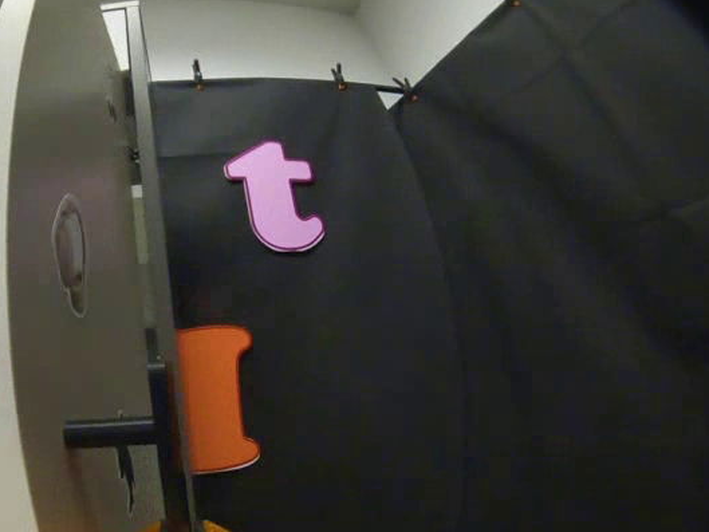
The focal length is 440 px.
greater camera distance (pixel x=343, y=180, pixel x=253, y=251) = Pixel x=343, y=180
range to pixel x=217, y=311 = 80.3 centimetres
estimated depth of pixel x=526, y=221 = 86.8 centimetres
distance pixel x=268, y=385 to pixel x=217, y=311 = 19.3 centimetres
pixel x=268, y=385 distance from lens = 78.9 centimetres
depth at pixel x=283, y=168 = 97.1 centimetres
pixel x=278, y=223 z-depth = 91.7 centimetres
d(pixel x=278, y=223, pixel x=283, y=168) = 16.1 centimetres
